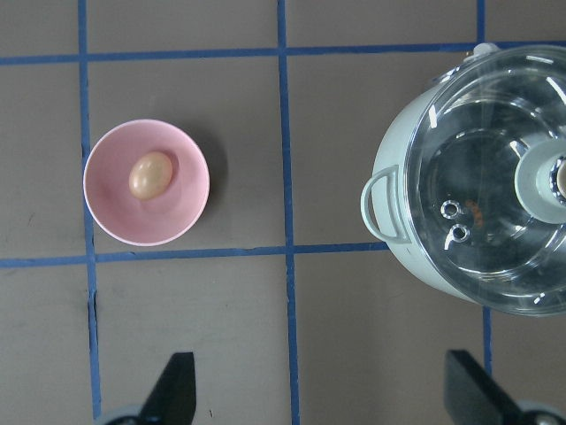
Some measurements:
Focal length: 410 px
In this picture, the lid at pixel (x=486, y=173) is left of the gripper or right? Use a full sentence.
To line up with the lid at pixel (x=486, y=173), the gripper must shift right.
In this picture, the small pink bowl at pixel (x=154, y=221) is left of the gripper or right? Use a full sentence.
To line up with the small pink bowl at pixel (x=154, y=221), the gripper must shift left.
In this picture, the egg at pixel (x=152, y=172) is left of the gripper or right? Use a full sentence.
To line up with the egg at pixel (x=152, y=172), the gripper must shift left.
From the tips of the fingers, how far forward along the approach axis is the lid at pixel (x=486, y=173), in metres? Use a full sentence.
Only counting the approach direction, the lid at pixel (x=486, y=173) is forward of the fingertip plane by 0.241 metres.
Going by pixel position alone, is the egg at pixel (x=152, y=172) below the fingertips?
No.
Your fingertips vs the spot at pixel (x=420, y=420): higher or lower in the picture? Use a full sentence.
The fingertips are higher in the picture.
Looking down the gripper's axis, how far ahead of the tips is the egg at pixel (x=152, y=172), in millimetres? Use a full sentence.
Depth-wise, along the approach, the egg at pixel (x=152, y=172) lies in front of the fingers by 338 millimetres.
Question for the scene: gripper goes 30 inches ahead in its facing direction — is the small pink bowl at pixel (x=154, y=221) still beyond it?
No
